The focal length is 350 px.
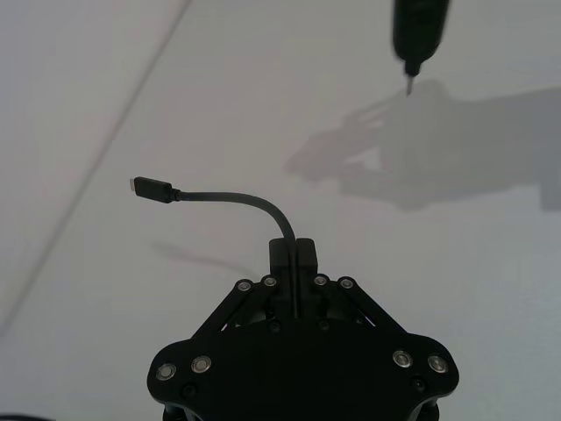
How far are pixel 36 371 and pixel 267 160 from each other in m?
0.288

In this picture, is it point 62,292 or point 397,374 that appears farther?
point 62,292

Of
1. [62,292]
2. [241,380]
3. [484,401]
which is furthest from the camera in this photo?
[62,292]

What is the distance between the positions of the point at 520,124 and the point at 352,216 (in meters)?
0.151

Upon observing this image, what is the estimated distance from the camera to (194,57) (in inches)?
18.53

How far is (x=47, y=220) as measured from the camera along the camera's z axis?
390 mm

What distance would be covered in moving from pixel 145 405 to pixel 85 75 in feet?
1.196

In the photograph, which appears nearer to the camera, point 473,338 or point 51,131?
point 473,338

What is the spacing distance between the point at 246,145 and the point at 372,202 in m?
0.147

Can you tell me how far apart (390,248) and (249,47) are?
32.6cm

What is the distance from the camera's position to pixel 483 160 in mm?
272

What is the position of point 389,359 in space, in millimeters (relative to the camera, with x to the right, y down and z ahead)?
(35, 47, 110)

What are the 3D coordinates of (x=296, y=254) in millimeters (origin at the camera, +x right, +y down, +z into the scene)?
(8, 21, 168)

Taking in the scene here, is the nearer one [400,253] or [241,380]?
[241,380]

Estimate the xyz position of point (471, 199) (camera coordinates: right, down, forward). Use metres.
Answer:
(0.147, -0.010, 0.263)

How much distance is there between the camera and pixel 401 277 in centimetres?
25.4

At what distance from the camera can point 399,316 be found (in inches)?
9.58

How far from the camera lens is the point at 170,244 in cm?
33.2

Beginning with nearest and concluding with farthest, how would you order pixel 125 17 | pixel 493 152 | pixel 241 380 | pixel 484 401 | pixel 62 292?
pixel 241 380
pixel 484 401
pixel 493 152
pixel 62 292
pixel 125 17

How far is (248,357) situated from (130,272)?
0.257m

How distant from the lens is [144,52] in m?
0.481

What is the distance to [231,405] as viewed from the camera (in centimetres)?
9.7

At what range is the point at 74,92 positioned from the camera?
397mm
